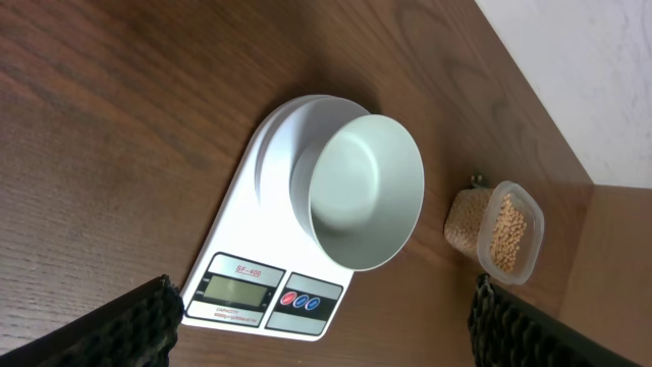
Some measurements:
Which direction, right or left, do you sweep the display to get it closer to the gripper, as the camera sees it?
Right.

As seen from the camera, a string stretched from the display to the gripper would run in which direction, right or left?
Right.

